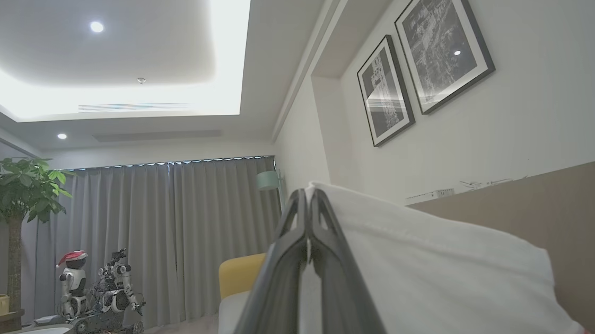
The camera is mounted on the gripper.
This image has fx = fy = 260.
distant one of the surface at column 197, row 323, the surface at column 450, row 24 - The surface at column 197, row 323
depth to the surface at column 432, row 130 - 140 cm
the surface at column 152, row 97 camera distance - 297 cm
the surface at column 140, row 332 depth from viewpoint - 269 cm
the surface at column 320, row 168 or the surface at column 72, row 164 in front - The surface at column 320, row 168
